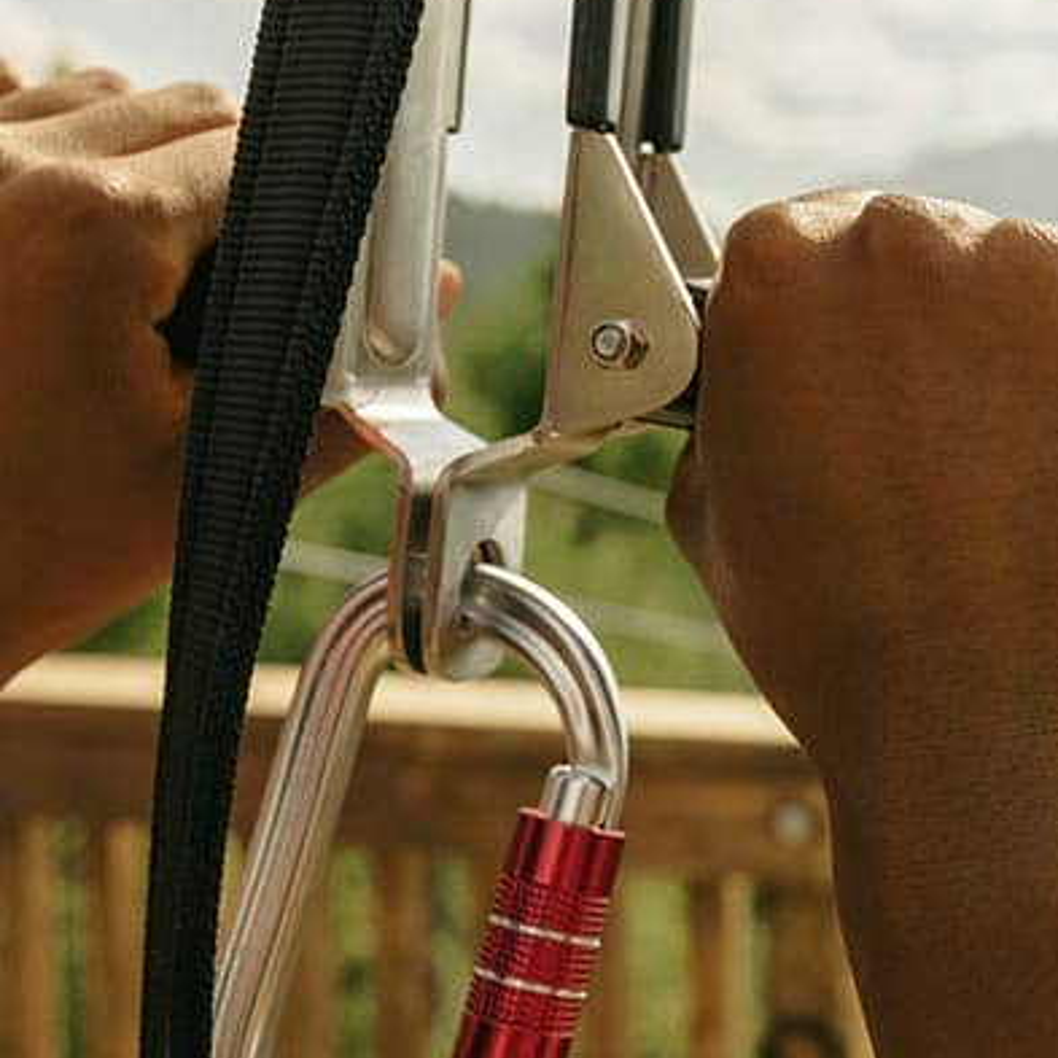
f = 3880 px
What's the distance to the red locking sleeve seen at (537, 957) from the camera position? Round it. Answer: 25 inches.
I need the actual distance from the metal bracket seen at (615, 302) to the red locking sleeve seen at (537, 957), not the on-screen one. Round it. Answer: 4 inches.
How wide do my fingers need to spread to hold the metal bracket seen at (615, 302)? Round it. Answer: 1 inch.
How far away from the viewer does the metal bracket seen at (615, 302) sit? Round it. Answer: 25 inches.
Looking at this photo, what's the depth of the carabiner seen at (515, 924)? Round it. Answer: 25 inches.
